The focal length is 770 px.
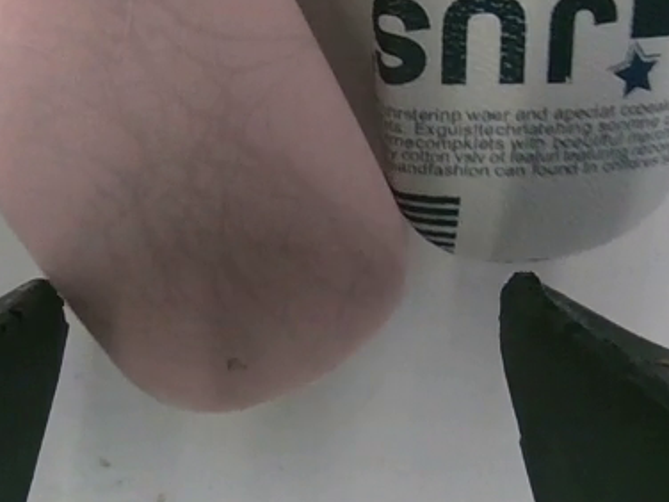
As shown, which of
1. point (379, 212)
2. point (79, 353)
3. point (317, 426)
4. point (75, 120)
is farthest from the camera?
point (317, 426)

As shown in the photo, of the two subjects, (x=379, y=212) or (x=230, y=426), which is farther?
(x=230, y=426)

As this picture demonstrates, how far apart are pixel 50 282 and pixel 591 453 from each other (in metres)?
0.090

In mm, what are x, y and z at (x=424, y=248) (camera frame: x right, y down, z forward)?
(19, -1, 179)

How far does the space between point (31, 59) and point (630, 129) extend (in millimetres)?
103

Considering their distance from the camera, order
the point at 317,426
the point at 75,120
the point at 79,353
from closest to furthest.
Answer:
the point at 75,120, the point at 79,353, the point at 317,426

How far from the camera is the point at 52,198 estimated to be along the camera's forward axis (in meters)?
0.122

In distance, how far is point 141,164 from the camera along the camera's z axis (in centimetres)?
12.2

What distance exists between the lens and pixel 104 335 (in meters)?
0.134

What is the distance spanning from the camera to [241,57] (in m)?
0.119

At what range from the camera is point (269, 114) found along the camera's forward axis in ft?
0.406

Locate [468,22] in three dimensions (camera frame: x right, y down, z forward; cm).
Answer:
(2.2, -3.9, 12.9)

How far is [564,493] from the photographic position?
0.119 m

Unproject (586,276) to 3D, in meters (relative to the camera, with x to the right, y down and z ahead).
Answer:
(0.060, 0.006, 0.192)

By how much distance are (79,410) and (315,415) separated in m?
0.055

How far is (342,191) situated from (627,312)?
100 millimetres

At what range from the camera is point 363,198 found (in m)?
0.135

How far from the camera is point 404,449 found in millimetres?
195

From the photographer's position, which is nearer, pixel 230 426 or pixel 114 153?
pixel 114 153

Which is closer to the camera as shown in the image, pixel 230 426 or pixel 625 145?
pixel 625 145

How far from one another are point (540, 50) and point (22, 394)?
104 mm

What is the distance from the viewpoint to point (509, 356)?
0.145m

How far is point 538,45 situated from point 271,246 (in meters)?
0.057
